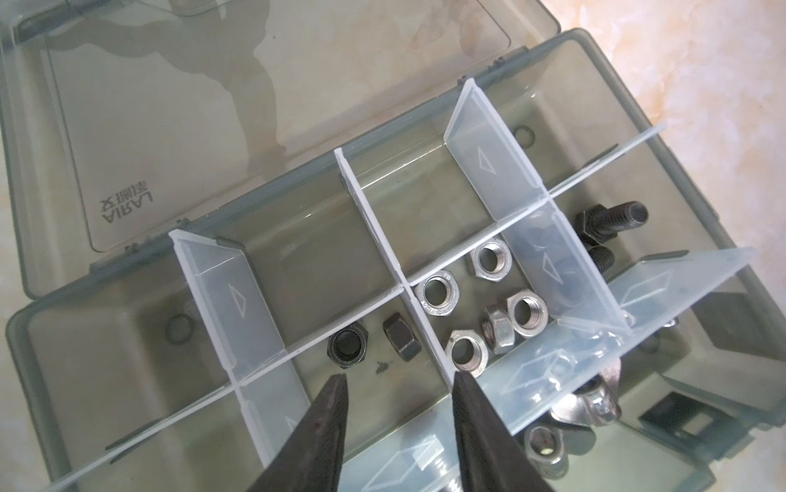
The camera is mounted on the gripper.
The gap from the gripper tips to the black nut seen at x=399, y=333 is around 5.5 cm.
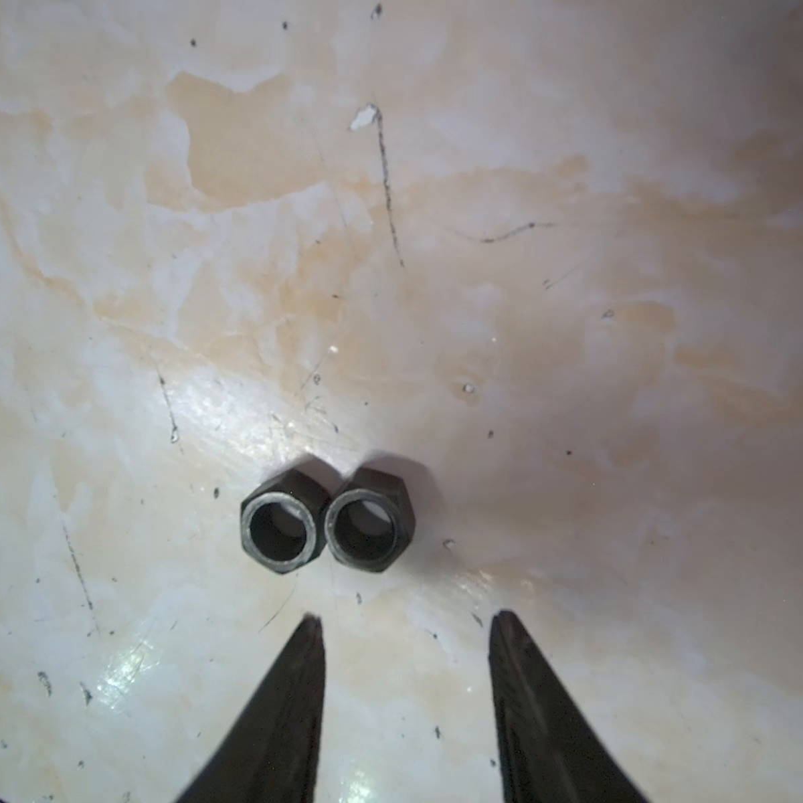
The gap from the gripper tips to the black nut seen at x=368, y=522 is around 3.2 cm.
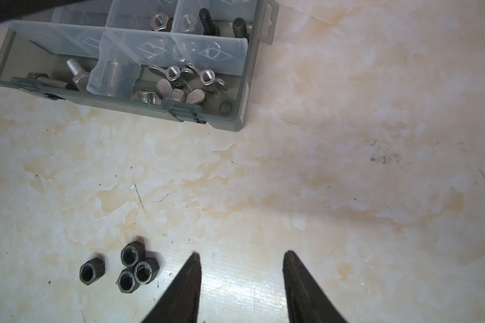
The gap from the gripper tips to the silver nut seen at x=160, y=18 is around 27.2 cm.
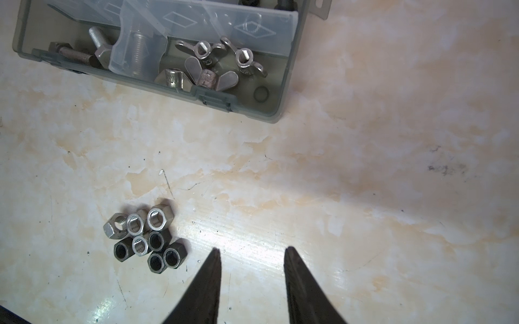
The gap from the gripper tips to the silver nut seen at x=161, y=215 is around 15.2 cm.
